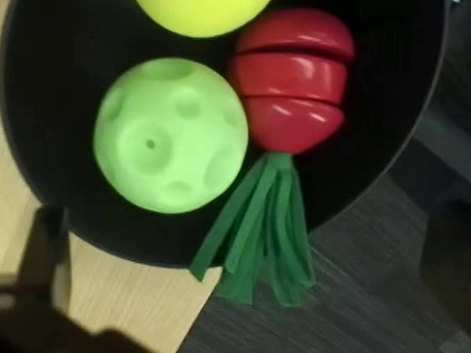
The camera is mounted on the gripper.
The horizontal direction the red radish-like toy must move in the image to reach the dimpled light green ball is left.
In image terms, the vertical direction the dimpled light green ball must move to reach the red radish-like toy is up.
